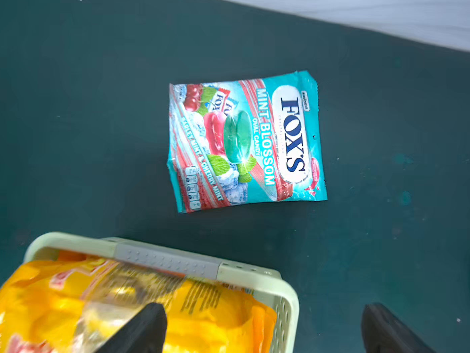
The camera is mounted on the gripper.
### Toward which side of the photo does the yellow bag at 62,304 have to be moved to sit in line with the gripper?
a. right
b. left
a

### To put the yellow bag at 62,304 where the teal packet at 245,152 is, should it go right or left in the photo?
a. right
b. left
a

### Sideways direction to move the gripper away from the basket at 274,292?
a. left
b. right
a

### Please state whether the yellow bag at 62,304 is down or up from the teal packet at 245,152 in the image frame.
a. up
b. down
b

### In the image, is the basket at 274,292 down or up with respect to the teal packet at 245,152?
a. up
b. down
b

